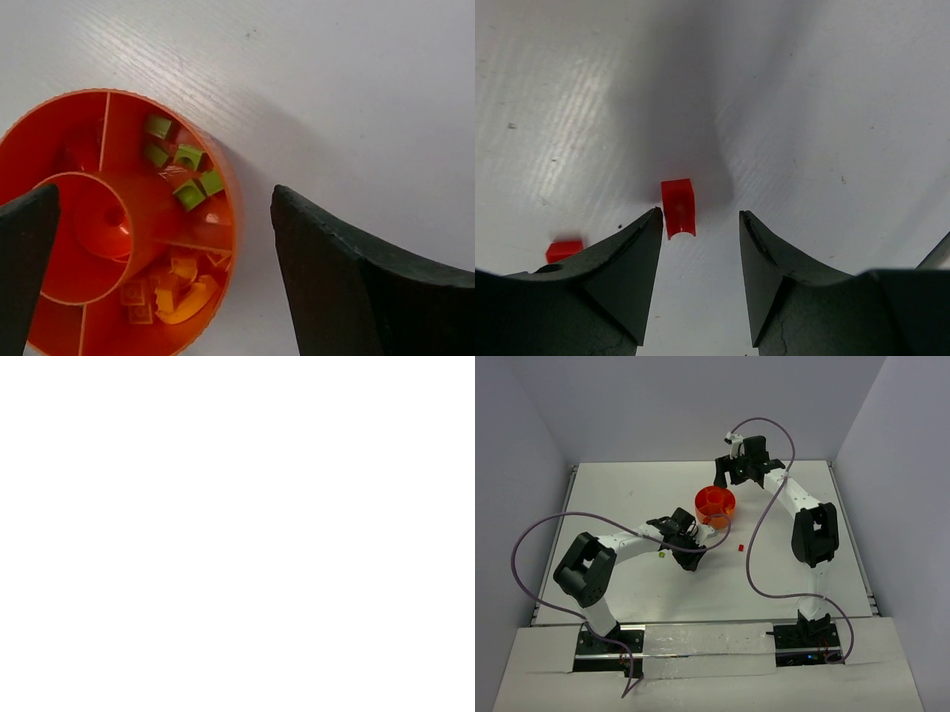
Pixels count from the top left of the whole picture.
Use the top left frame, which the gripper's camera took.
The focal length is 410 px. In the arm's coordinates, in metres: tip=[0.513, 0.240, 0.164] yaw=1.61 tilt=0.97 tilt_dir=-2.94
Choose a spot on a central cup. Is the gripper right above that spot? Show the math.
Central cup: at (86, 229)
Spot straight below the gripper: (210, 186)
Error right in the image ≈ -0.070 m
Error up in the image ≈ -0.024 m
Image right, in the arm's axes = (cos(yaw), sin(yaw)) = (cos(1.61), sin(1.61)) = (-0.039, 0.999)
Image up, in the arm's axes = (-sin(yaw), cos(yaw)) = (-0.999, -0.039)
Move = error right × image right + error up × image up = -0.070 × (-0.039, 0.999) + (-0.024) × (-0.999, -0.039) = (0.027, -0.069) m
New position = tip + move = (0.513, 0.240) + (0.027, -0.069) = (0.540, 0.171) m
Length of the move = √(0.027² + (-0.069)²) = 0.074 m
Lined up (within 0.02 m)? 0.074 ≥ 0.02, so no
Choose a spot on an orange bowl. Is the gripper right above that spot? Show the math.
Orange bowl: at (109, 92)
Spot straight below the gripper: (210, 186)
Error right in the image ≈ -0.044 m
Error up in the image ≈ 0.050 m
Image right, in the arm's axes = (cos(yaw), sin(yaw)) = (cos(1.61), sin(1.61)) = (-0.039, 0.999)
Image up, in the arm's axes = (-sin(yaw), cos(yaw)) = (-0.999, -0.039)
Move = error right × image right + error up × image up = -0.044 × (-0.039, 0.999) + 0.050 × (-0.999, -0.039) = (-0.048, -0.046) m
New position = tip + move = (0.513, 0.240) + (-0.048, -0.046) = (0.465, 0.194) m
Length of the move = √((-0.048)² + (-0.046)²) = 0.066 m
Lined up (within 0.02 m)? 0.066 ≥ 0.02, so no
